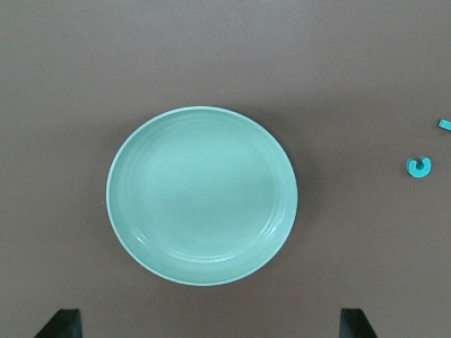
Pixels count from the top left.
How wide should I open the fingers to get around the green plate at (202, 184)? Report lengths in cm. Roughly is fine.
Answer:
Approximately 20 cm.
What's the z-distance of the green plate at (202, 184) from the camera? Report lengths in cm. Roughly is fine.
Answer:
47 cm or so.
